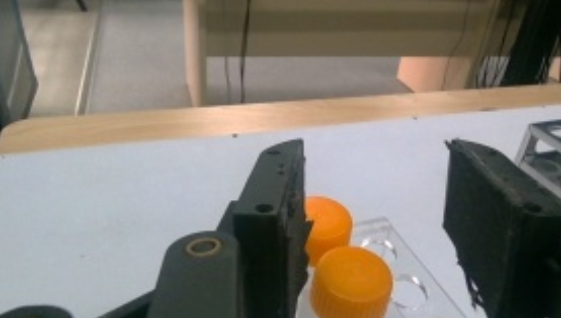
closest between pixel x=426, y=223 and pixel x=73, y=45 = pixel x=426, y=223
distance camera to pixel x=116, y=29 (m) = 2.872
pixel x=529, y=250 or pixel x=132, y=185 nearer camera = pixel x=529, y=250
measured depth of pixel x=128, y=122 (m) = 0.463
pixel x=73, y=45 distance from pixel x=116, y=29 (m) = 0.369
